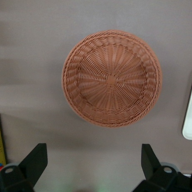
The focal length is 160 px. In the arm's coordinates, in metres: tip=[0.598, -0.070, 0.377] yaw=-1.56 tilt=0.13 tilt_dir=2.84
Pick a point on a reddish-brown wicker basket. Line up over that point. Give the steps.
Reddish-brown wicker basket: at (111, 78)
Going straight down, the gripper lands at: (107, 78)
Error right in the picture ≈ 0.014 m
Error up in the picture ≈ -0.002 m
Picture right, in the arm's axes = (cos(yaw), sin(yaw)) = (cos(-1.56), sin(-1.56)) = (0.011, -1.000)
Picture up, in the arm's axes = (-sin(yaw), cos(yaw)) = (1.000, 0.011)
Move = error right × picture right + error up × picture up = 0.014 × (0.011, -1.000) + (-0.002) × (1.000, 0.011) = (-0.002, -0.014) m
Goal = tip + move = (0.598, -0.070) + (-0.002, -0.014) = (0.596, -0.084) m
Length of the move = √((-0.002)² + (-0.014)²) = 0.014 m
Lined up before moving (within 0.02 m)? 0.014 < 0.02, so yes
